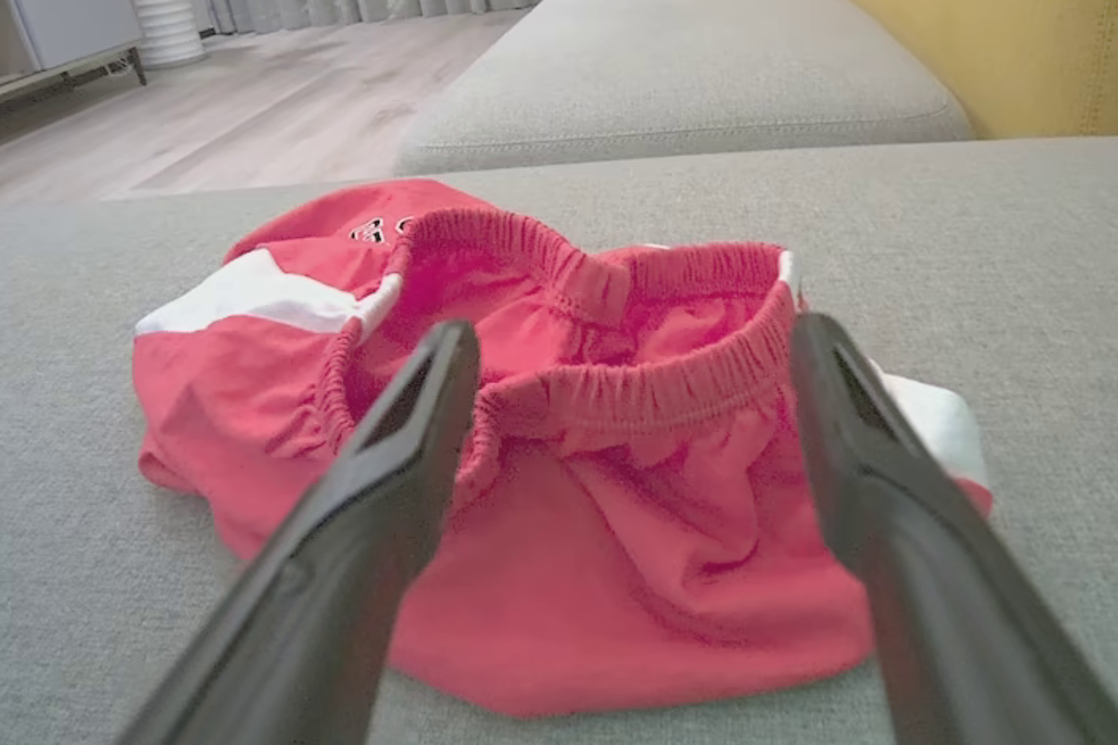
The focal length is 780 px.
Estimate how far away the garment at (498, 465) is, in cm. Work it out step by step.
Physical size ≈ 13.3 cm
Edges: (479, 202), (517, 714)
Apparent size = sqrt((517 - 479)^2 + (714 - 202)^2) = 513 px
Distance from the camera = focal length * physical size / apparent size = 780 * 13.3 / 513 = 20.2 cm
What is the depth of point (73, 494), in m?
0.262
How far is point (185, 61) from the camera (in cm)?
321.0
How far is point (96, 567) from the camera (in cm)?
23.6
